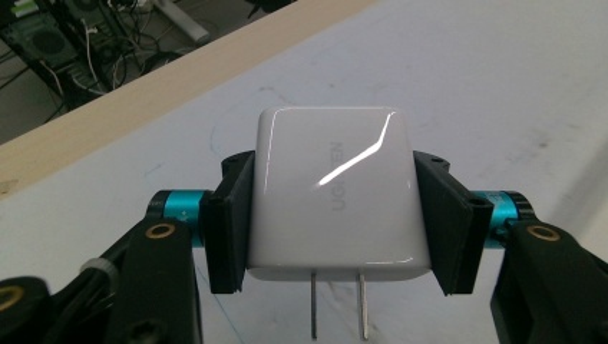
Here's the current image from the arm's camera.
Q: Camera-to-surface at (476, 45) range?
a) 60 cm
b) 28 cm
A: b
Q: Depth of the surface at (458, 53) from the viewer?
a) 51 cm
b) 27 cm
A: b
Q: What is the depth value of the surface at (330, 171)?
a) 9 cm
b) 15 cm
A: a
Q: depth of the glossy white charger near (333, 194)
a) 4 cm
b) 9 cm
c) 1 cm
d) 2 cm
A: b
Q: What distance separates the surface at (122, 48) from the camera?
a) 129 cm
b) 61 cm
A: a
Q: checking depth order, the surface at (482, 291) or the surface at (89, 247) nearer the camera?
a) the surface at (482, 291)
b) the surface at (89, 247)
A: a
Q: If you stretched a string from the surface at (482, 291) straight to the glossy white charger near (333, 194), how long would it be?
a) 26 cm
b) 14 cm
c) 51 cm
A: b
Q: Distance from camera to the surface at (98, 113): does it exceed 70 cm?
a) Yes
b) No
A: b
